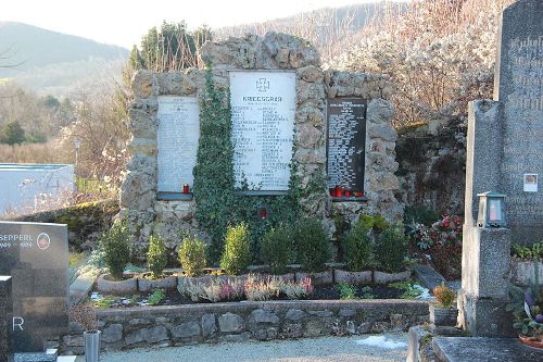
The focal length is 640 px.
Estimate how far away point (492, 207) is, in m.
5.777
